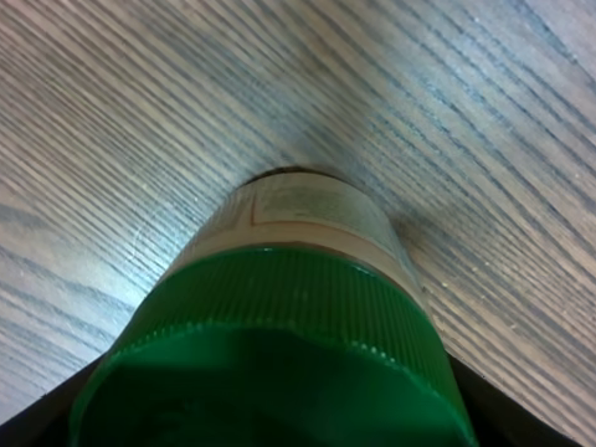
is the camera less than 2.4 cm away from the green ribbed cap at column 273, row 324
No.
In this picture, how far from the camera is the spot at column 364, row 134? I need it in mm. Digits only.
126
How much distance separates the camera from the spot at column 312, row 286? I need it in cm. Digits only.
6.1
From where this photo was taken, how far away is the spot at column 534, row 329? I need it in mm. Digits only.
142
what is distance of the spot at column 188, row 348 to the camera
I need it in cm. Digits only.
5.4
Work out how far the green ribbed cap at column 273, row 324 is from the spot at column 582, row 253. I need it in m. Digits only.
0.123
